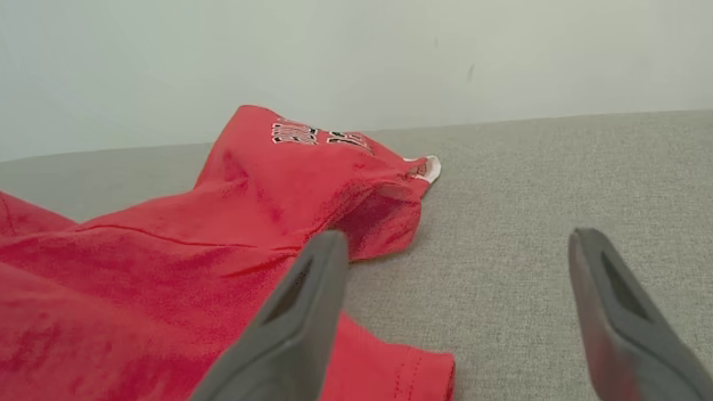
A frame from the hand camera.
**Estimate the true distance between the spot at pixel (443, 153) and the spot at pixel (669, 138). Give it in millimetres. Answer in a sentence.**
I'd say 162 mm.

**Say whether the spot at pixel (669, 138) is located less than 600 mm from the camera that shot this.**
yes

**closest to cam between the spot at pixel (292, 66) and the spot at pixel (380, 317)? Answer in a sentence.**
The spot at pixel (380, 317) is nearer the lens.

**Is the spot at pixel (386, 370) more in the foreground than the spot at pixel (107, 81)?**
yes

